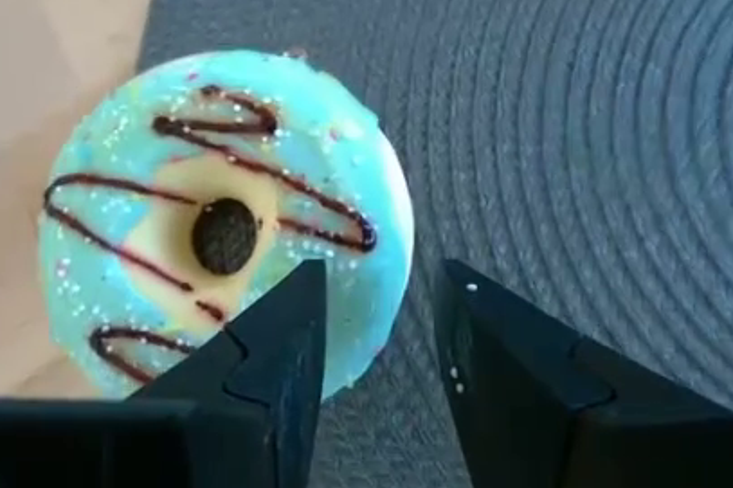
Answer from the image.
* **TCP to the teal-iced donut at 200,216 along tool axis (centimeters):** 3
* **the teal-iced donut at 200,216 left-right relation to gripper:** left
